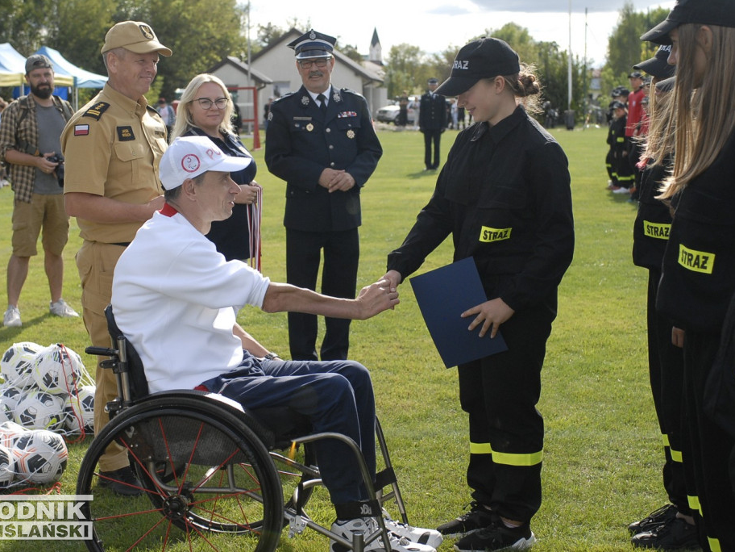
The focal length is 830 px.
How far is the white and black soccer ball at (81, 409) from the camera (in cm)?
497.3
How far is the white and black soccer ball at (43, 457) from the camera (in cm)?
428.1
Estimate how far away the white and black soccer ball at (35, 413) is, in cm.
487.9
